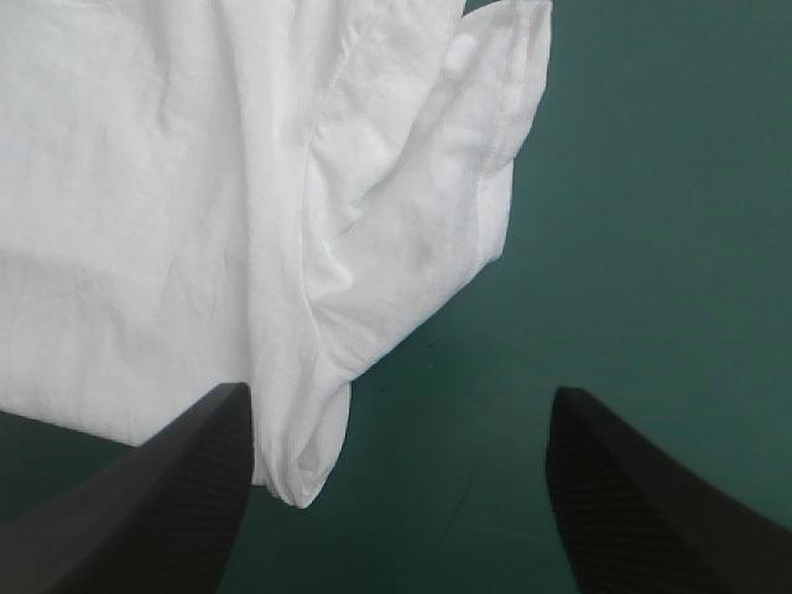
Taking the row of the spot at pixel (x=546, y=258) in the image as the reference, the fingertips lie below it.
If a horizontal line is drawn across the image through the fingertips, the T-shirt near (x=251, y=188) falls above it.
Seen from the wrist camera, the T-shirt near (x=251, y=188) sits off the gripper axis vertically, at 1 cm up.
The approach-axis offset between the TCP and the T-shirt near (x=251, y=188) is 16 cm.
